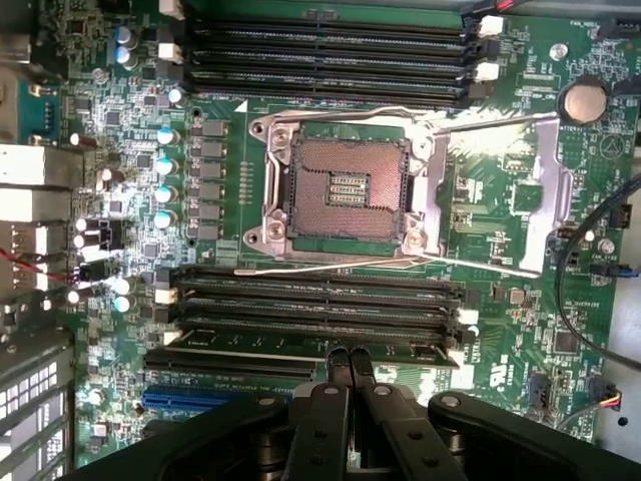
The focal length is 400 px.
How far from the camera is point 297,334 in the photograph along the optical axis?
20.5 cm

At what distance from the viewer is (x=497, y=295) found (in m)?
0.202

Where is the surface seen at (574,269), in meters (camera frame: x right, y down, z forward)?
(0.131, 0.012, 0.200)

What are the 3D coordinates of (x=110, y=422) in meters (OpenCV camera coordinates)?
(-0.115, 0.098, 0.215)

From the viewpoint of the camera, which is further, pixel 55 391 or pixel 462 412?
pixel 55 391

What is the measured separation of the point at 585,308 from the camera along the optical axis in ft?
0.665

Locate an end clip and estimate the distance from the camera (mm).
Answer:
(459, 356), 191 mm

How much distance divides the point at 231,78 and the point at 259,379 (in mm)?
156

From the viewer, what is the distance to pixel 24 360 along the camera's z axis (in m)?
0.181

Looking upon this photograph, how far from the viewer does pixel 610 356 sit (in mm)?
189

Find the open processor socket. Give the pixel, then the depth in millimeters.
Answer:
(346,191), 200 millimeters

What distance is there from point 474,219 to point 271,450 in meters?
0.152

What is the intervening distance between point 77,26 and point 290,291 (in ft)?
0.563

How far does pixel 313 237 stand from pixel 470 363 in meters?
0.106

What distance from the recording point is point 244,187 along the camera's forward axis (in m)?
0.201

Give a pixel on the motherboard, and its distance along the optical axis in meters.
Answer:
(521,331), 0.205 meters

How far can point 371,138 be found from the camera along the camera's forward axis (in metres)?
0.197

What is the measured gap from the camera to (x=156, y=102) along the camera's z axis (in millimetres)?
198

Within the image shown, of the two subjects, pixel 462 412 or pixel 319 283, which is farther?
pixel 319 283
